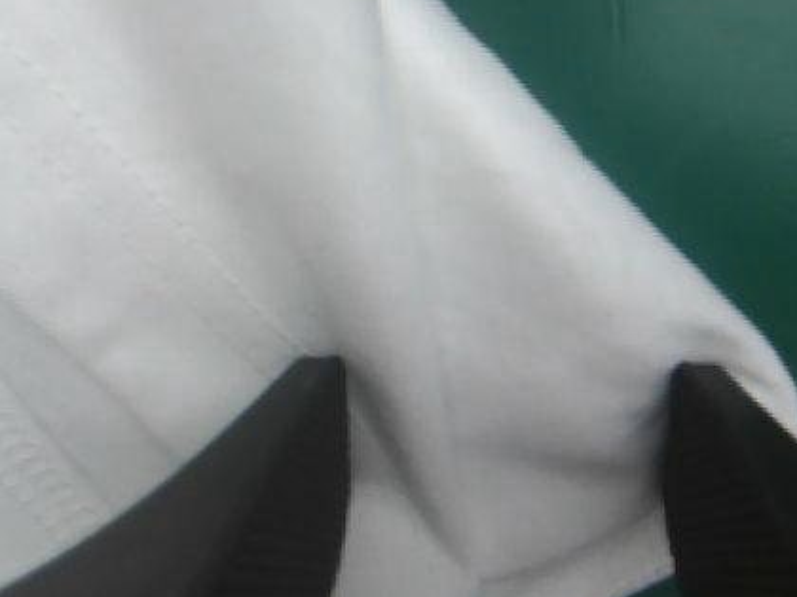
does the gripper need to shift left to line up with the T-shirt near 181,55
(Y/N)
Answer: Y.
